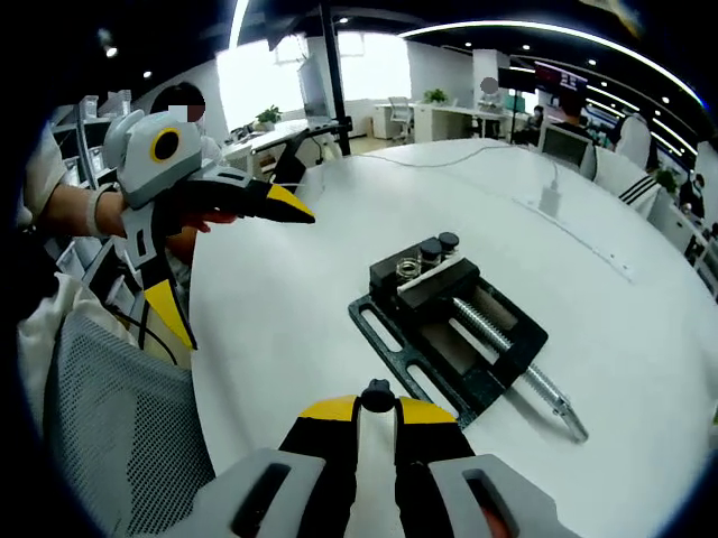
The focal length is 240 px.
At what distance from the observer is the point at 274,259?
0.990ft

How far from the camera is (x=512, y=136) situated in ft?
7.986

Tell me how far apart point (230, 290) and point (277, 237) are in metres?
0.117

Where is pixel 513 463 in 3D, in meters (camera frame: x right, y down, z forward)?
(0.104, 0.133, 0.114)

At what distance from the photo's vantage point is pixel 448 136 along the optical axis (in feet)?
9.916

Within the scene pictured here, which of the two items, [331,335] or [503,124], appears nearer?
[331,335]

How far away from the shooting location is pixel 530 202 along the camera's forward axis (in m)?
0.385

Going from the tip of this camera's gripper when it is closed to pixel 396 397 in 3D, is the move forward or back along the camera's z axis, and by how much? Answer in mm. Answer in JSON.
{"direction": "forward", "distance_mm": 42}

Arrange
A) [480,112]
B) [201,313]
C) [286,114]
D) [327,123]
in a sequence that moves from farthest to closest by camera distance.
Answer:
[286,114], [480,112], [327,123], [201,313]

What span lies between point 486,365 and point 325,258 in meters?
0.219

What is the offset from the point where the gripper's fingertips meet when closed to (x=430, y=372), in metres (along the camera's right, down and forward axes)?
(0.042, 0.008, 0.048)

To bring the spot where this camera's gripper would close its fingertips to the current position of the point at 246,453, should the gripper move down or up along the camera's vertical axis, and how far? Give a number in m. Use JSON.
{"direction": "down", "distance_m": 0.073}

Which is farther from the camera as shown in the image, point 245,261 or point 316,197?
point 316,197

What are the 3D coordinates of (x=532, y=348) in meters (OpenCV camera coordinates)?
(0.113, 0.046, 0.136)

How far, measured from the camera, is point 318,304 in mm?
239

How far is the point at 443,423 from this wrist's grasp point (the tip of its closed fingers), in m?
0.055

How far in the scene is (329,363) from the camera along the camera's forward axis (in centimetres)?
19.2

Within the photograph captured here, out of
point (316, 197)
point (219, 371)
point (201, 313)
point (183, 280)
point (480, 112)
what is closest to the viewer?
point (219, 371)

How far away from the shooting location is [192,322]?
23.1 cm

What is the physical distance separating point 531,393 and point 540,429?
3.4 cm

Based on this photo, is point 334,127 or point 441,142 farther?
point 441,142

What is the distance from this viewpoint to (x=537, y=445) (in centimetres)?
11.8

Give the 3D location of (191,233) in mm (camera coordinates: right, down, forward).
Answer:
(-604, -167, 617)

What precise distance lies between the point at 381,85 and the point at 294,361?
4.767 meters

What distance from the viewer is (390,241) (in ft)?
1.005

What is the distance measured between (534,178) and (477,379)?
2.023ft

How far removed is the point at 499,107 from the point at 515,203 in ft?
11.748
